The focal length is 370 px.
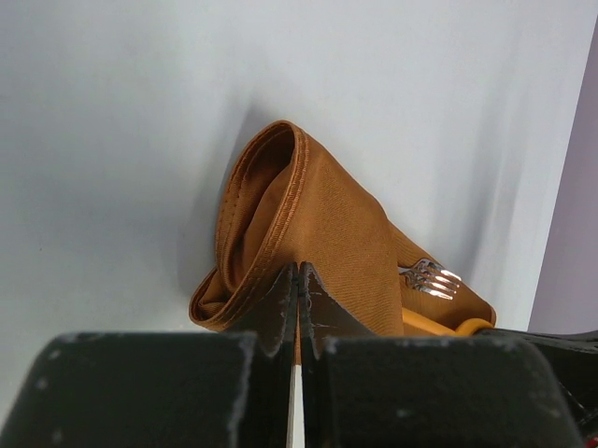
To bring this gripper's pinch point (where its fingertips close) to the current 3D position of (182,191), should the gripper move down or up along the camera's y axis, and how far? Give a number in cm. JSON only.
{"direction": "up", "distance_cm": 3.0}

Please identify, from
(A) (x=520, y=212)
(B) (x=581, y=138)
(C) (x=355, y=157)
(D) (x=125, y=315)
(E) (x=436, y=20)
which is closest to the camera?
(D) (x=125, y=315)

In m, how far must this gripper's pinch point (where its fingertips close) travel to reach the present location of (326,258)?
0.014

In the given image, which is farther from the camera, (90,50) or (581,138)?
(581,138)

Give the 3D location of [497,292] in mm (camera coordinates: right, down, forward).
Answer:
(223, 75, 415)

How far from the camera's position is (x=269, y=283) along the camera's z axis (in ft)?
0.429

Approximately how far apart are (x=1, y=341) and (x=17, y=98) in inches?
2.61

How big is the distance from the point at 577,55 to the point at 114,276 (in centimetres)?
55.0

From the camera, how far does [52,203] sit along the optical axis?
0.102m

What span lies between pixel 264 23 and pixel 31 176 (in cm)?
9.5

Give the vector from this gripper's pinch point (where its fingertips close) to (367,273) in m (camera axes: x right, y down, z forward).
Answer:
(0.034, 0.005, 0.029)

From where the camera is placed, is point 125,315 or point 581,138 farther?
point 581,138

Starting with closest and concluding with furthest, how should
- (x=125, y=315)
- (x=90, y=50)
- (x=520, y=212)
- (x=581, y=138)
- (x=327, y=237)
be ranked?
(x=90, y=50), (x=125, y=315), (x=327, y=237), (x=520, y=212), (x=581, y=138)

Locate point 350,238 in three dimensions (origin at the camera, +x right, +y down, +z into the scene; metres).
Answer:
(0.022, 0.005, 0.165)

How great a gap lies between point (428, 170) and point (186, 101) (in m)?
0.176

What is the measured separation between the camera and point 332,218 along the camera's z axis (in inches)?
6.05

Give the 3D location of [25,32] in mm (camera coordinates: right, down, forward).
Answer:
(-69, -49, 91)

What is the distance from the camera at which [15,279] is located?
10.0 cm

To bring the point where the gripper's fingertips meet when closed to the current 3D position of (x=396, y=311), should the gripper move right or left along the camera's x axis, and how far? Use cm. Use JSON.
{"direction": "right", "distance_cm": 5.3}

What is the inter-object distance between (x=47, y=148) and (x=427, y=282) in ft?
0.742

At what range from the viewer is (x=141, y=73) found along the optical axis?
0.111 metres

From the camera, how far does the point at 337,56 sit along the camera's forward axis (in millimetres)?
167

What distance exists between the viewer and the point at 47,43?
9.4cm

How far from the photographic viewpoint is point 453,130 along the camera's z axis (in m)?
0.260

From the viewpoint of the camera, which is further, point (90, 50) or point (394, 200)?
point (394, 200)

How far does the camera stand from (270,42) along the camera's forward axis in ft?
0.461
